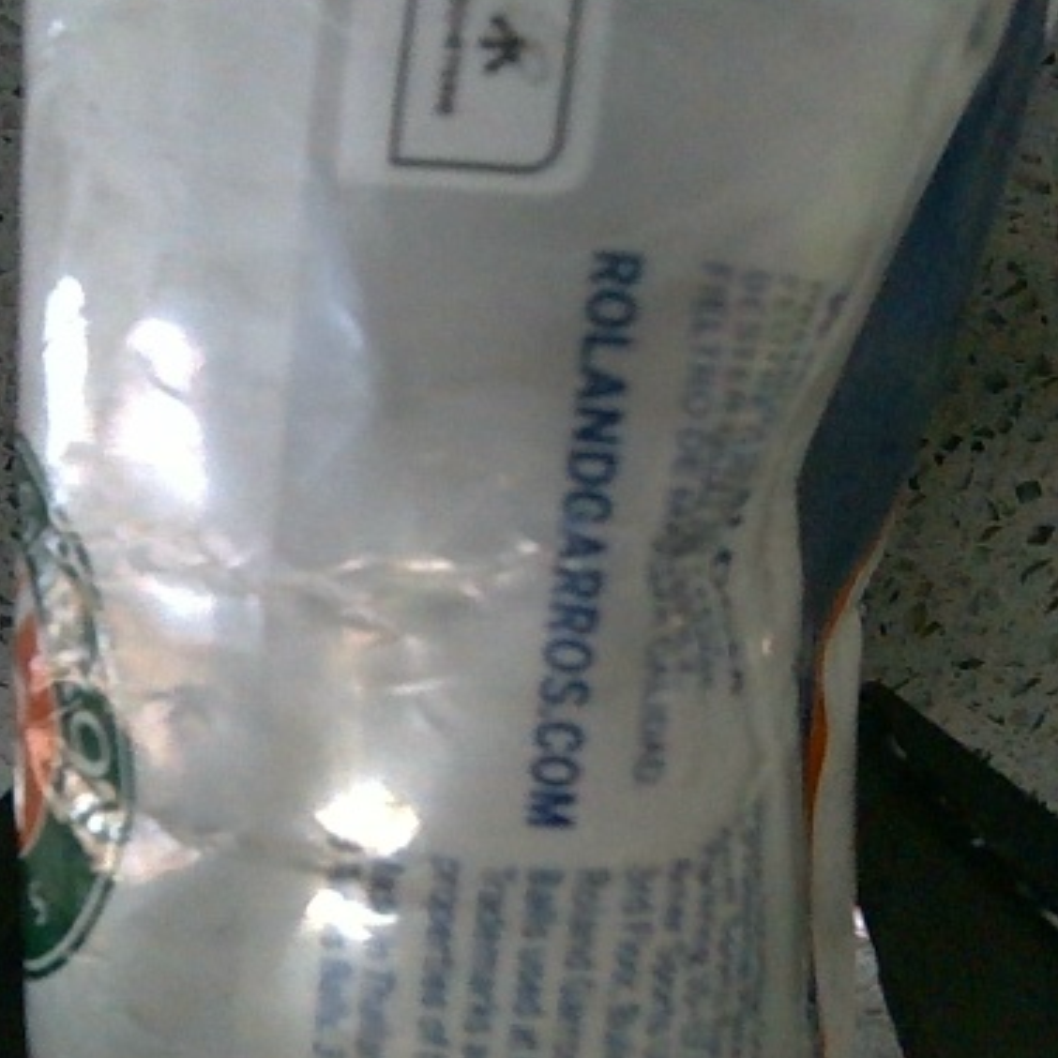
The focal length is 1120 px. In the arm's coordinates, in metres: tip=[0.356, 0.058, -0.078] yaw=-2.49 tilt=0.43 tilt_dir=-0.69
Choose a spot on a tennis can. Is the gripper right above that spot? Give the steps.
Tennis can: pixel (415, 482)
Where the gripper would land: (474, 717)
Offset right in the image ≈ -0.004 m
Offset up in the image ≈ 0.026 m
Image right, in the arm's axes = (cos(yaw), sin(yaw)) = (cos(-2.49), sin(-2.49)) = (-0.795, -0.606)
Image up, in the arm's axes = (-sin(yaw), cos(yaw)) = (0.606, -0.795)
Move = offset right · image right + offset up · image up = -0.004 · (-0.795, -0.606) + 0.026 · (0.606, -0.795) = (0.019, -0.018) m
Target = tip + move = (0.356, 0.058) + (0.019, -0.018) = (0.375, 0.040) m
Length of the move = √(0.019² + (-0.018)²) = 0.026 m
Lined up (within 0.02 m)? 0.026 ≥ 0.02, so no
